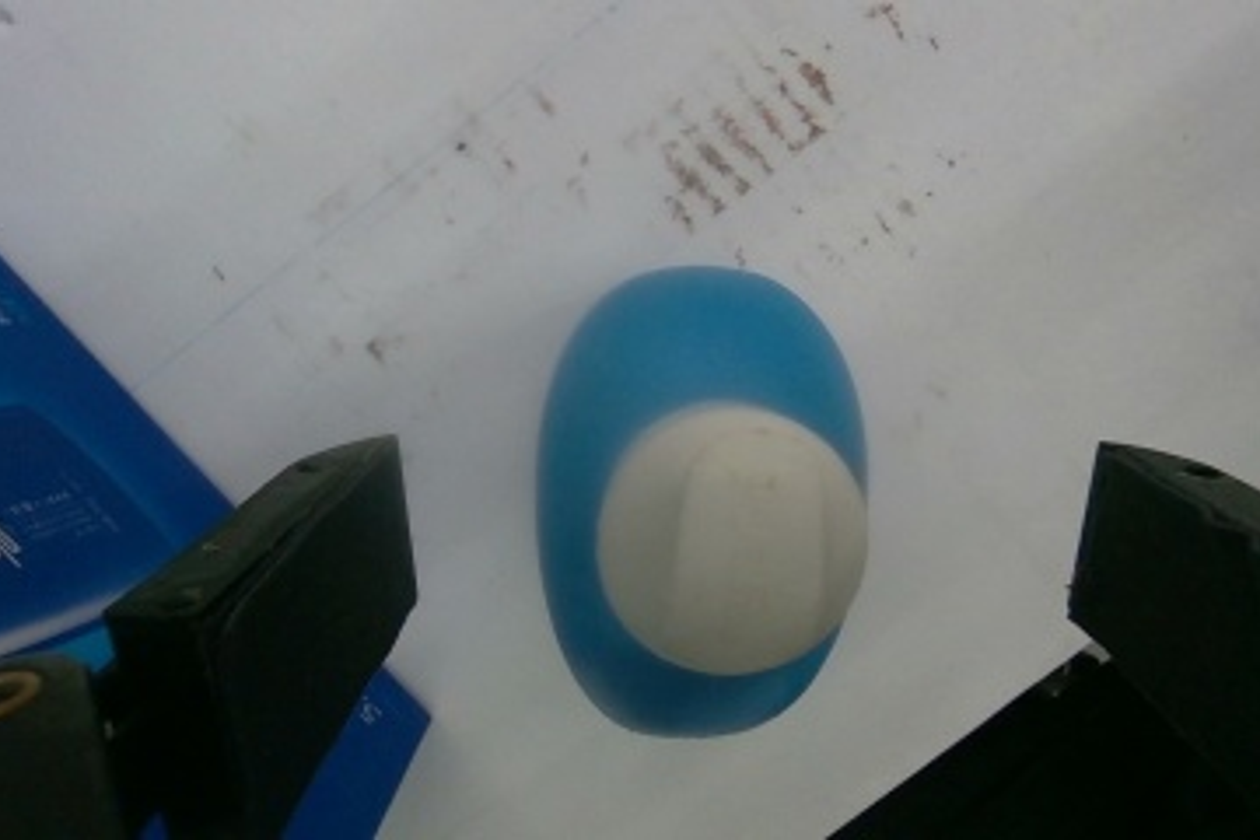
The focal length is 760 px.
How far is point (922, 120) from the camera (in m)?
0.270
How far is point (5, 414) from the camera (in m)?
0.205
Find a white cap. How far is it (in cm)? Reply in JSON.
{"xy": [729, 533], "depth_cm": 8.3}
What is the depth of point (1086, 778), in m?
0.425
